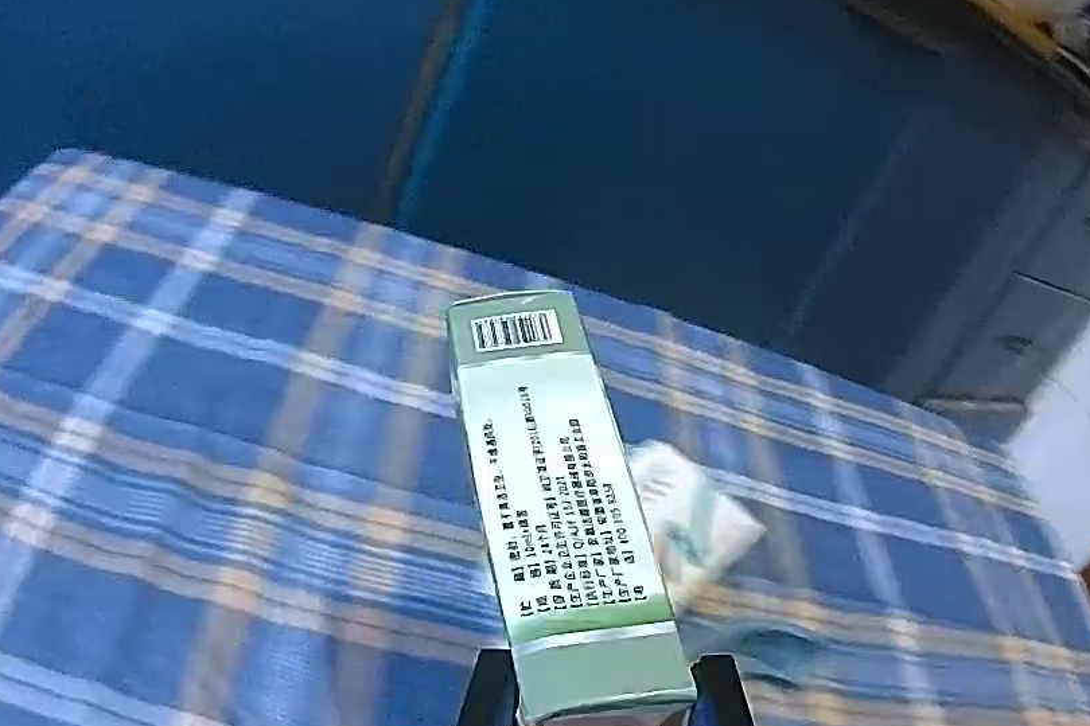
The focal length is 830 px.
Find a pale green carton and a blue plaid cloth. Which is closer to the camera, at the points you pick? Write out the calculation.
Pale green carton: pixel (599, 660), depth ≈ 11.2 cm
Blue plaid cloth: pixel (112, 558), depth ≈ 19.9 cm
Comparison: 11.2 < 19.9
Answer: pale green carton
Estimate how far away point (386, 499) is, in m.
0.259
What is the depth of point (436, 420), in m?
0.296
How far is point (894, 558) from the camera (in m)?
0.346
